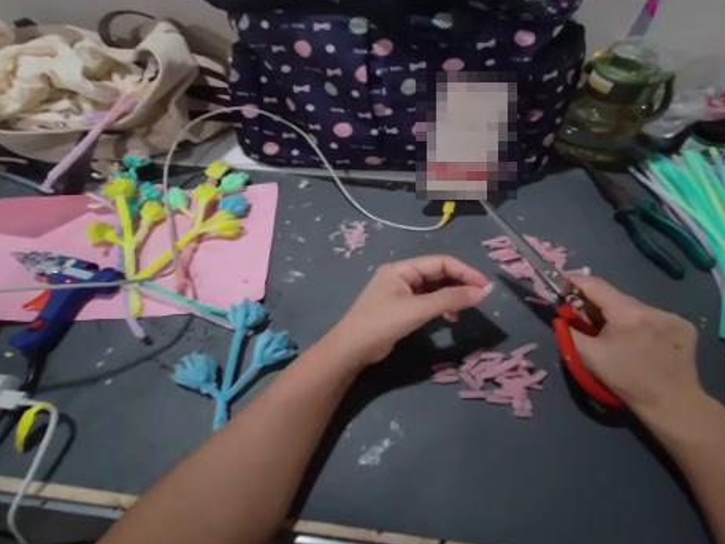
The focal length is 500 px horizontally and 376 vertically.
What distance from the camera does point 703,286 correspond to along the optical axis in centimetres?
45.6

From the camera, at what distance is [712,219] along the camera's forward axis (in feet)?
1.54

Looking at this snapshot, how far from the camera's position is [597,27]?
2.413 ft

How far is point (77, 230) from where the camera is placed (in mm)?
556

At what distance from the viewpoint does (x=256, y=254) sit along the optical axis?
0.52 meters

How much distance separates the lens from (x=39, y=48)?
0.55 m

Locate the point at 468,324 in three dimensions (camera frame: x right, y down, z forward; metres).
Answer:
(0.094, 0.059, 0.443)

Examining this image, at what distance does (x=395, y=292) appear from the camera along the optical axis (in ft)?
1.21

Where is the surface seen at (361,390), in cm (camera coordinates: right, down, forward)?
(0.1, 12.0, 41.4)

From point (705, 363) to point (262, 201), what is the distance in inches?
18.64

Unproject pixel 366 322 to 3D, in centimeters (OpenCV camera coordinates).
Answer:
(0.4, 4.5, 35.9)

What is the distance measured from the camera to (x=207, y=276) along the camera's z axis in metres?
0.50

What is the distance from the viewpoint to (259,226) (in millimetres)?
539
